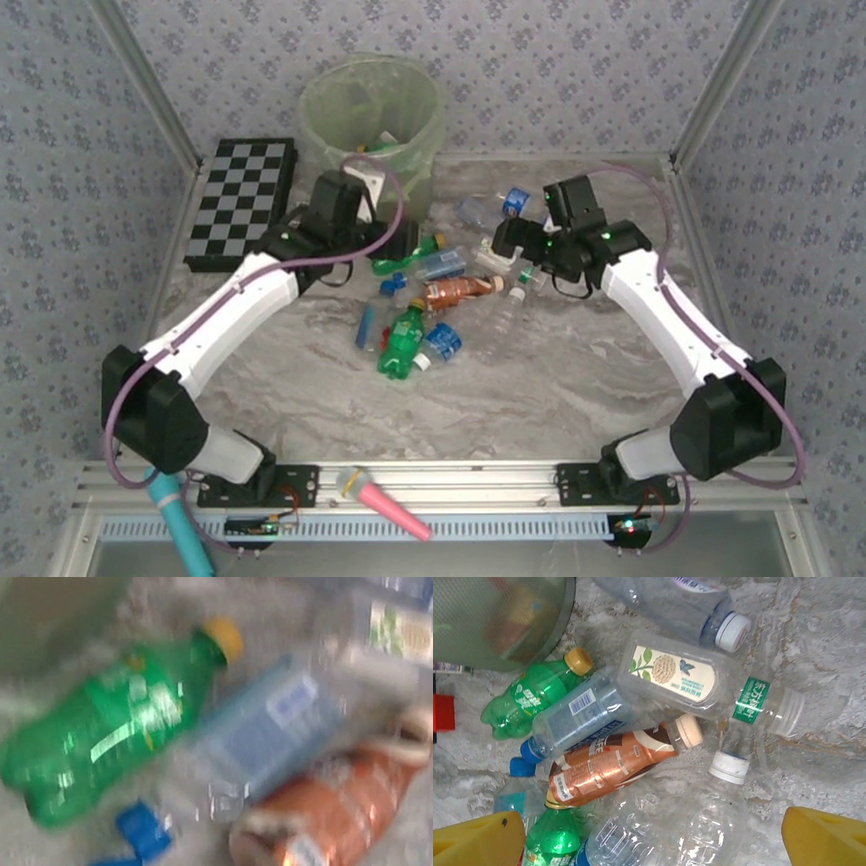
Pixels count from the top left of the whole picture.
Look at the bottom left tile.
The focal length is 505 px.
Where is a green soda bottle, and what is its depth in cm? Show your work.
Pixel: (103, 726)
Edge pixels: (22, 792), (237, 630)
Span in pixels = sqrt((237 - 22)**2 + (792 - 630)**2) = 269 px
Actual span ~ 15.5 cm
Depth = focal length * actual span / span in pixels = 505 * 15.5 / 269 = 29.1 cm
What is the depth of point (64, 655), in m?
0.326
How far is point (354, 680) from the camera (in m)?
0.320
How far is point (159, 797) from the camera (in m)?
0.303
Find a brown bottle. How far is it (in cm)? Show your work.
Pixel: (340, 810)
Edge pixels: (314, 769), (382, 837)
Span in pixels = sqrt((382 - 314)**2 + (837 - 769)**2) = 96 px
Actual span ~ 5.1 cm
Depth = focal length * actual span / span in pixels = 505 * 5.1 / 96 = 26.8 cm
